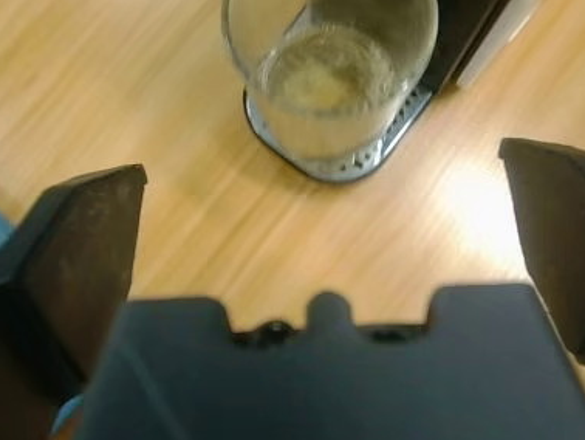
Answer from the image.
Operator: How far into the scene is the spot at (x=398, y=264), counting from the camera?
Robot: 24.4 cm
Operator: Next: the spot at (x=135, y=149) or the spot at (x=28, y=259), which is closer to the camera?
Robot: The spot at (x=28, y=259)
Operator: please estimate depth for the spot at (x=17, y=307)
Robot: 7.5 cm
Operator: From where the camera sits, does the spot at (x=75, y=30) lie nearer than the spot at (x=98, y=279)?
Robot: No
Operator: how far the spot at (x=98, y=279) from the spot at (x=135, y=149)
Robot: 17.5 cm
